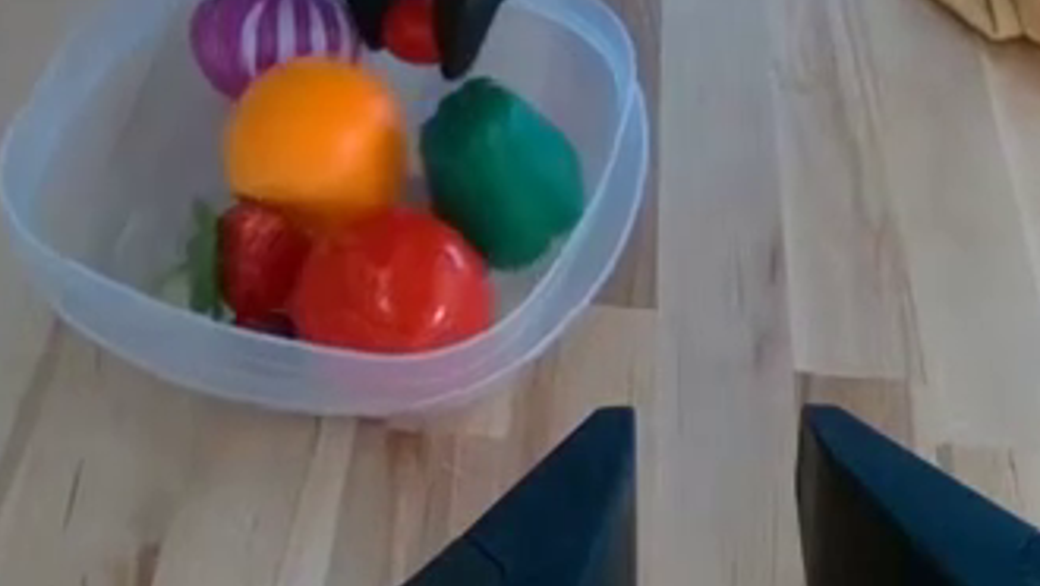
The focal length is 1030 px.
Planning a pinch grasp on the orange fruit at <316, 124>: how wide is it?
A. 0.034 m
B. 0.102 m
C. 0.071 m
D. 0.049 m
D
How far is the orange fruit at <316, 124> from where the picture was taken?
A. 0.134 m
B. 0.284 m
B
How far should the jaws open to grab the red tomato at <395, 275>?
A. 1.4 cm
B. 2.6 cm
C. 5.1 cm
C
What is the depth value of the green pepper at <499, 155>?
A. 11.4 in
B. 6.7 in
A
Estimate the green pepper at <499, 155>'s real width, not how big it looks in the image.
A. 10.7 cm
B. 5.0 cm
B
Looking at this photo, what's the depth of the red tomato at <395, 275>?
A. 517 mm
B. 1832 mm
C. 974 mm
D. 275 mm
D
